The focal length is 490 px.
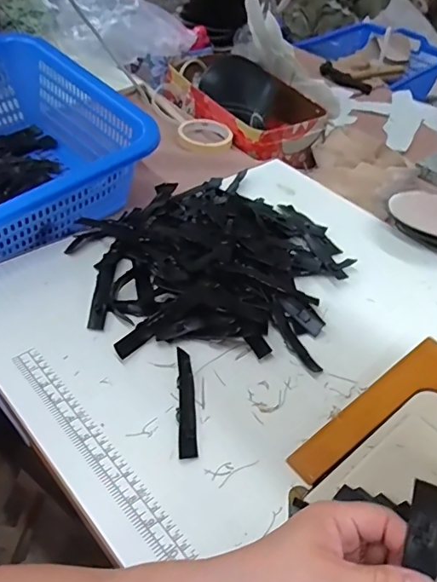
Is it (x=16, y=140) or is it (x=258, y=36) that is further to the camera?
(x=258, y=36)

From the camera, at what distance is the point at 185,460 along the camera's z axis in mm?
411

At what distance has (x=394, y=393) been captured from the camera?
448 mm

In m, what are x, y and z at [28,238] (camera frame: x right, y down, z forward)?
(-0.235, -0.062, 0.638)

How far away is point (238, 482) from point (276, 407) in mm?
88

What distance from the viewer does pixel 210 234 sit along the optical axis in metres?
0.59

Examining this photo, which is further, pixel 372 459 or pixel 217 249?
pixel 217 249

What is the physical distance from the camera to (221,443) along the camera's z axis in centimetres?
42.6

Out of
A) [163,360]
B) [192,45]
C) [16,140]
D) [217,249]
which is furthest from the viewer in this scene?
[192,45]

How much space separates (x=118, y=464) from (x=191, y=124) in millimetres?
671

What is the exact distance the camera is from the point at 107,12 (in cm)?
99.0

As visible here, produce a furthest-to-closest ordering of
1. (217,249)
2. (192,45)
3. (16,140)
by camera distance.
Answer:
(192,45), (16,140), (217,249)

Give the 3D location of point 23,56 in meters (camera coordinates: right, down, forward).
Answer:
(-0.292, -0.345, 0.814)

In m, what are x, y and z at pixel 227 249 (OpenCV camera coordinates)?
(0.012, -0.045, 0.575)

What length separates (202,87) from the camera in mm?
1025

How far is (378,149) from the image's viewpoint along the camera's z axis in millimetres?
899

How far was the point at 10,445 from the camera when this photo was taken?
0.77 m

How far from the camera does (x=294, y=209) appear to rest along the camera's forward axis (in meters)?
0.70

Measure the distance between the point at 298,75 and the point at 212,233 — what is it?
21.31 inches

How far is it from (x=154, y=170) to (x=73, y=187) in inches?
7.55

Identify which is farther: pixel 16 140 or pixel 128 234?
pixel 16 140

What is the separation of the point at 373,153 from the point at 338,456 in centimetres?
63.1

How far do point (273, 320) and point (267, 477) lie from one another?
0.18 meters
